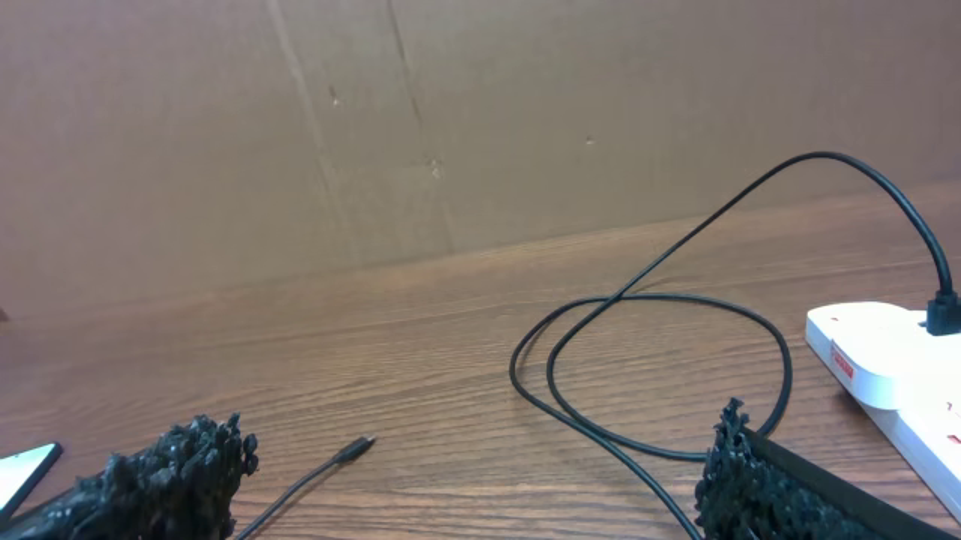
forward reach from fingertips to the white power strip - 0.14 meters
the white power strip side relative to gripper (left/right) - right
